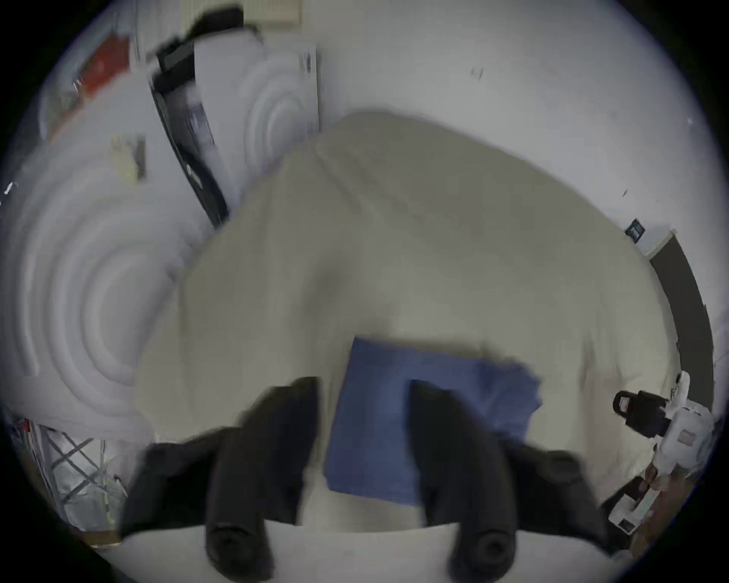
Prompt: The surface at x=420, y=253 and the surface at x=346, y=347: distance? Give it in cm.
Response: 17.5

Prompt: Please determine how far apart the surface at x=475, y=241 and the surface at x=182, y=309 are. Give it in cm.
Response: 47.1

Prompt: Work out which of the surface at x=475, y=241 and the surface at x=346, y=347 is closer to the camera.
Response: surface at x=346, y=347

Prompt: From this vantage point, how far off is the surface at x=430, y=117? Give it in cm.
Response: 67.5

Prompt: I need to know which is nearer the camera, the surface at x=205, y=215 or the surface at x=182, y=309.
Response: surface at x=182, y=309

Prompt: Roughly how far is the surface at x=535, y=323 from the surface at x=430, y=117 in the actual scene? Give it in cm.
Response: 87.9

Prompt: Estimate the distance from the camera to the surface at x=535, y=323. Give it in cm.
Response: 27.0

